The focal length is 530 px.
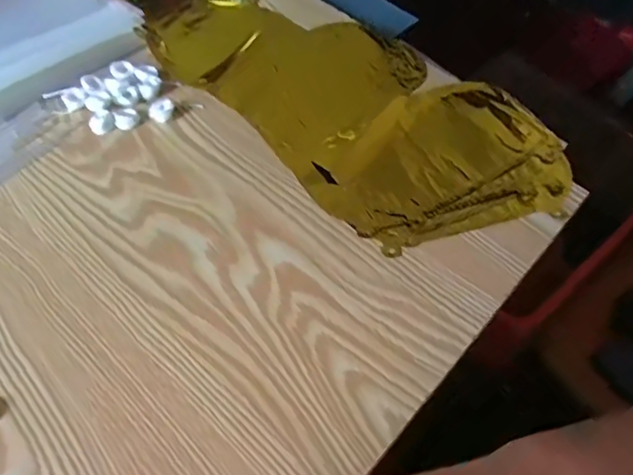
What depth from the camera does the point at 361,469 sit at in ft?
1.10

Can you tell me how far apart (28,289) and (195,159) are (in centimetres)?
16.6

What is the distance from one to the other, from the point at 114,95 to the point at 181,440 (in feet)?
1.05

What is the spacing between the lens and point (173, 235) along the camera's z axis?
1.389 feet

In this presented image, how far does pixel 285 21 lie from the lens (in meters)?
0.59

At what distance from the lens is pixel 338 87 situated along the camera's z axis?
1.731 feet

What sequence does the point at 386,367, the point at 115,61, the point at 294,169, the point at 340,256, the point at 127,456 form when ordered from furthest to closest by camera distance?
the point at 115,61 → the point at 294,169 → the point at 340,256 → the point at 386,367 → the point at 127,456

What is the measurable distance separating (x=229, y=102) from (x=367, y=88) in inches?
5.38

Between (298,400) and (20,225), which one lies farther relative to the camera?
(20,225)

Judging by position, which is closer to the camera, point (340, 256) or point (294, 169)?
point (340, 256)

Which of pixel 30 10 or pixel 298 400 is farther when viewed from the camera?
pixel 30 10

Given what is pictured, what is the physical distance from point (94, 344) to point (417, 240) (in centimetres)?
25.3

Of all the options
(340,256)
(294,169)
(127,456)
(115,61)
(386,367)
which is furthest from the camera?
(115,61)

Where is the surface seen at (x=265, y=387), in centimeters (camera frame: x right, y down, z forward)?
(-3.4, 10.0, 36.2)

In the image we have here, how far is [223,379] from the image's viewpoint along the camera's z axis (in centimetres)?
36.4

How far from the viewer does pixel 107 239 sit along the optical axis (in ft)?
1.38

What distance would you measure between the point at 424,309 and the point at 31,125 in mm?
379

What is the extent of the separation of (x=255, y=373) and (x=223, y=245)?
0.345 feet

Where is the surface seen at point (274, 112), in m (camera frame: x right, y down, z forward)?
(-0.040, -0.120, 0.507)

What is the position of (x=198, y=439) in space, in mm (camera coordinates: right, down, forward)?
(-74, 126, 341)

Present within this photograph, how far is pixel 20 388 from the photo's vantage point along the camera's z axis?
353 mm

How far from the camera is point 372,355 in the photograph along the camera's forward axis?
37.7cm

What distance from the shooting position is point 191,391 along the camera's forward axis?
35.8cm
